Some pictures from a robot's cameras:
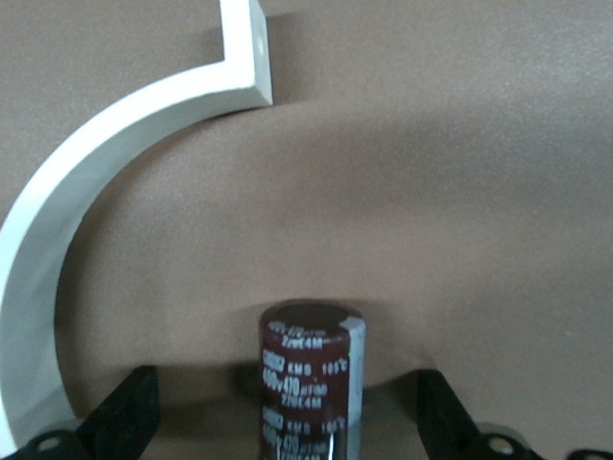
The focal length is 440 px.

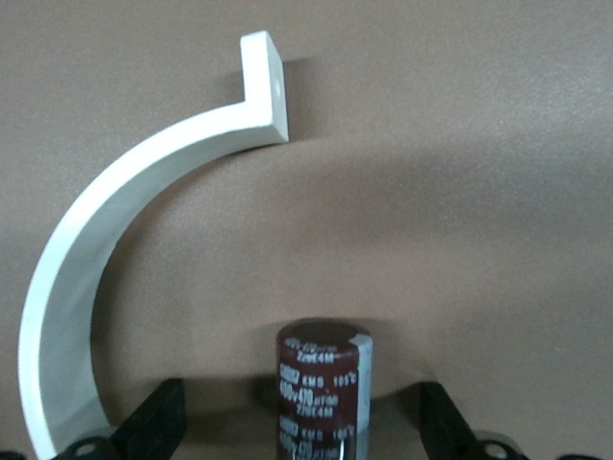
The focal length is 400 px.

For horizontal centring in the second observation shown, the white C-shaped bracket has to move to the right.
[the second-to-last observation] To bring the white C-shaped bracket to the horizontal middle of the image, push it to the right.
